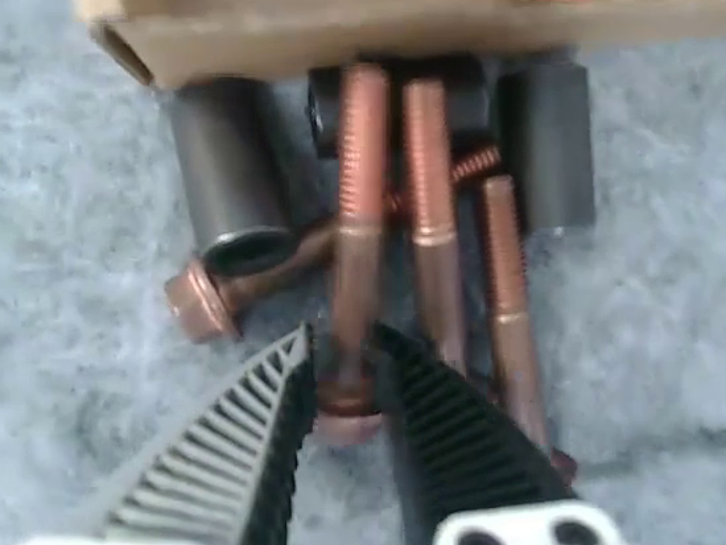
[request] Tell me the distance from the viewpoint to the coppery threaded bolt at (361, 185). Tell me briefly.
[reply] Somewhere near 12 cm.
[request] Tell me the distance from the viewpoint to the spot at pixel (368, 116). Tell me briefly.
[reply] Somewhere near 12 cm.
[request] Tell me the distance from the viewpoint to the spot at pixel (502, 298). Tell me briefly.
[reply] Somewhere near 13 cm.
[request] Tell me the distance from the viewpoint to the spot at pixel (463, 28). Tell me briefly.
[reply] Somewhere near 12 cm.
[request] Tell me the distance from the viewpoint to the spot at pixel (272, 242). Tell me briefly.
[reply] Somewhere near 12 cm.
